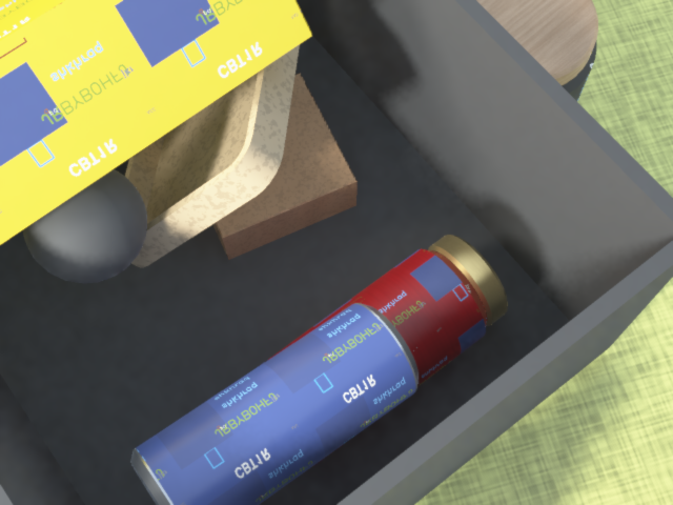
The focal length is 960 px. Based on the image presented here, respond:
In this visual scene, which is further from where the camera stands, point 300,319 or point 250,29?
point 300,319

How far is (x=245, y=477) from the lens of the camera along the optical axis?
424 mm

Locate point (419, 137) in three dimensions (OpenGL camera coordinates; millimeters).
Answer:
(51, 71, -596)

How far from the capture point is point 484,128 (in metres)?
0.51

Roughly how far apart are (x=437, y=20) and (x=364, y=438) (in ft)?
0.76

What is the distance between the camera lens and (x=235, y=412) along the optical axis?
431mm

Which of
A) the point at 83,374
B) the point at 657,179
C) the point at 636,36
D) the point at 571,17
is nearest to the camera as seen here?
the point at 571,17

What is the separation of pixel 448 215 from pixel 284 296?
0.11 metres

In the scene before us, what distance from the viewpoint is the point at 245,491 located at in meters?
0.43

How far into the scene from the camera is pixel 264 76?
46.9 cm

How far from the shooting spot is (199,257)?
587 mm

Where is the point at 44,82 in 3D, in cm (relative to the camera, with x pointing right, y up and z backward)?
(-12.3, 7.2, -40.7)

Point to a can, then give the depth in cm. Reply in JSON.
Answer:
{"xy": [282, 415], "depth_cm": 43.1}

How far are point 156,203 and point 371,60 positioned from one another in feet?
0.52

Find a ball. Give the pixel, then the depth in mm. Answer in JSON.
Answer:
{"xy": [90, 231], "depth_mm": 447}

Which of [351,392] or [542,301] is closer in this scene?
[351,392]

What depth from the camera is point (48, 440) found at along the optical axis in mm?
546

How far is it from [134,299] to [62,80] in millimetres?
196

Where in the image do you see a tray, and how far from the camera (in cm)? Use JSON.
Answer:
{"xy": [211, 155], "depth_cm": 51.1}

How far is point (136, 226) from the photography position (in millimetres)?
463
